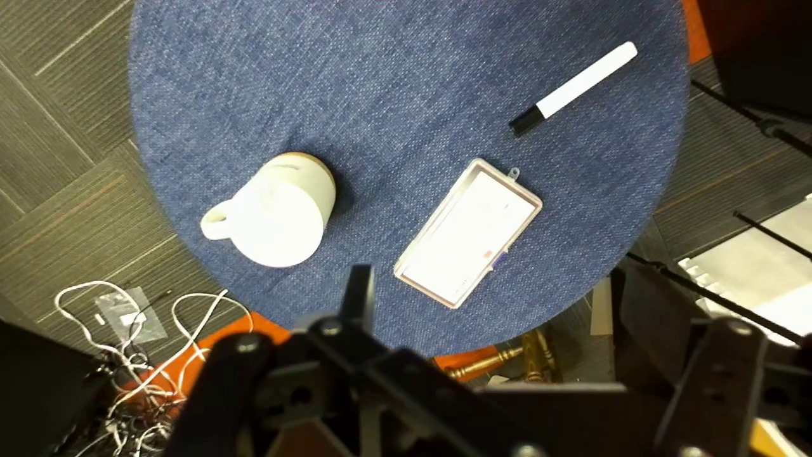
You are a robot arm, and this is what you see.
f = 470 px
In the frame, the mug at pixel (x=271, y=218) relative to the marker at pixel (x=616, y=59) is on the left.
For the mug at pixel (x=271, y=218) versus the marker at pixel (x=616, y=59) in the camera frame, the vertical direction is down.
